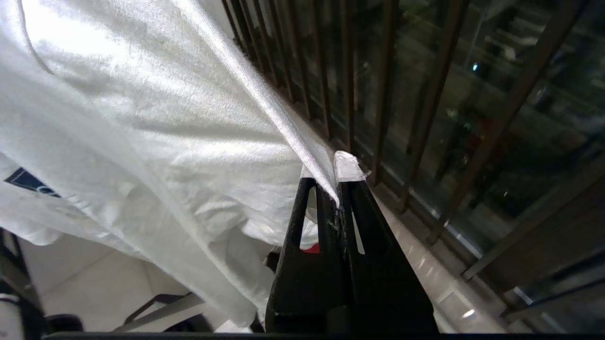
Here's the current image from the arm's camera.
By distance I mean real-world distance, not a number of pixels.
Q1. Compute the norm of the vector from the point at x=15, y=319 to the point at x=494, y=321.
A1. Roughly 40.0 inches.

Q2. Of the two, the point at x=494, y=321 and the point at x=15, y=319, which is closest to the camera?
A2. It's the point at x=15, y=319.

Q3. What's the range from the camera to the point at x=463, y=323?
A3. Depth: 32.6 inches.

Q4. How long would a straight line from the point at x=463, y=323 to the point at x=476, y=322 be?
A4. About 1.3 inches, straight-line.

Q5. How far does the point at x=476, y=322 lie from the point of view of this shot?
A5. The camera is 32.1 inches from the point at x=476, y=322.

